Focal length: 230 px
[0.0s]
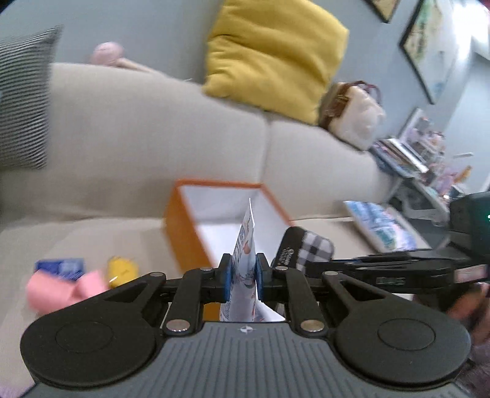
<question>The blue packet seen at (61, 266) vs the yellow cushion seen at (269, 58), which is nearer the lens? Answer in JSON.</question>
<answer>{"result": "blue packet"}</answer>
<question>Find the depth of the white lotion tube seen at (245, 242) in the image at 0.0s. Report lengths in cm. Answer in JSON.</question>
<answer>{"result_cm": 13.0}</answer>
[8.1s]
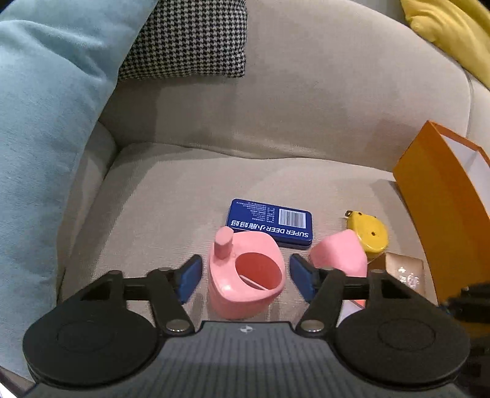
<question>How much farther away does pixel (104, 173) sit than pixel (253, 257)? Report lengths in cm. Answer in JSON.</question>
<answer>{"result_cm": 16.0}</answer>
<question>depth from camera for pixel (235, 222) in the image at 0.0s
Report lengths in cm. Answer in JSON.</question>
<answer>{"result_cm": 55.9}</answer>
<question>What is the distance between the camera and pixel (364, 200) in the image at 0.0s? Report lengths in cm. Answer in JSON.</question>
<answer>{"result_cm": 96.5}</answer>
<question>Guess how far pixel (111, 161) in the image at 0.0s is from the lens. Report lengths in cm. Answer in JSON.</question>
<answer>{"result_cm": 38.0}</answer>
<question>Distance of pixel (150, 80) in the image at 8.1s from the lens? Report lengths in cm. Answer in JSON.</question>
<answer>{"result_cm": 27.3}</answer>
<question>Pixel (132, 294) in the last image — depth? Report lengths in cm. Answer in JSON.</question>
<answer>{"result_cm": 7.8}</answer>
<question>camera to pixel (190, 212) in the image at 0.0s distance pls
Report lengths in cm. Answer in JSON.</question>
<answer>{"result_cm": 34.7}</answer>
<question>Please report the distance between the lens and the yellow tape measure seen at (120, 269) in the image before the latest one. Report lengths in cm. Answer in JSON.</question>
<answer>{"result_cm": 31.6}</answer>
